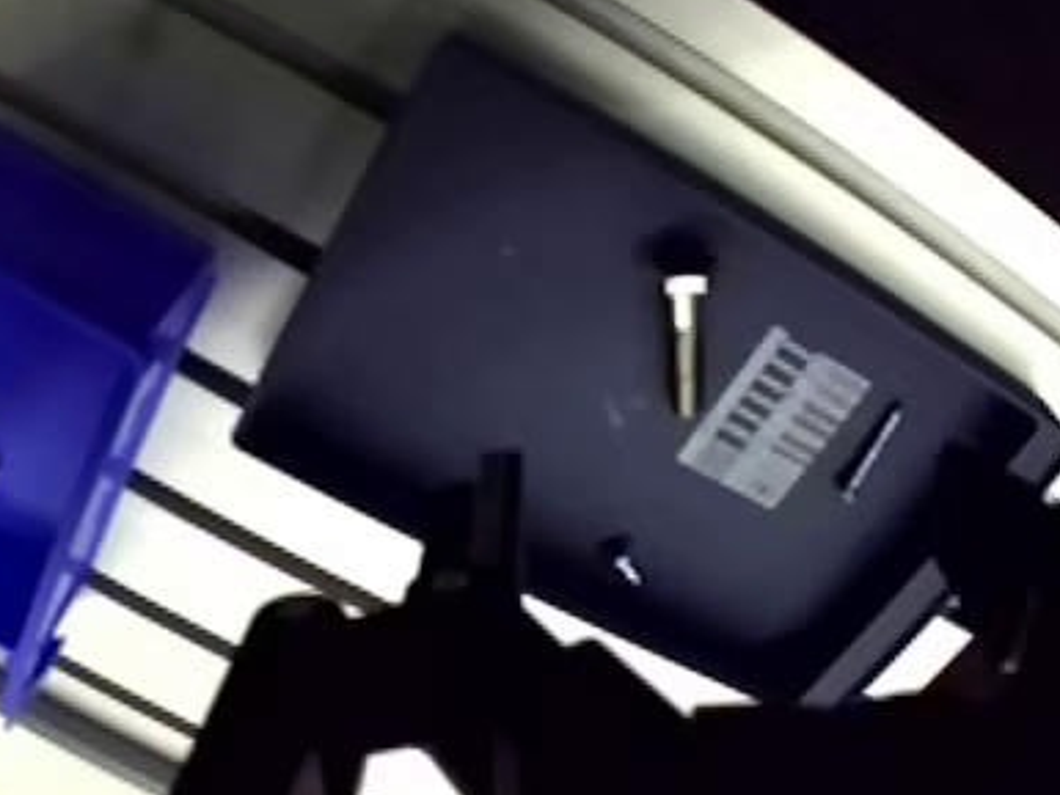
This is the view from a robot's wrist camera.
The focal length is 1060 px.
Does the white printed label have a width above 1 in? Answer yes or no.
Yes.

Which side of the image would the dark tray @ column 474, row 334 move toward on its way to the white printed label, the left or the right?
right

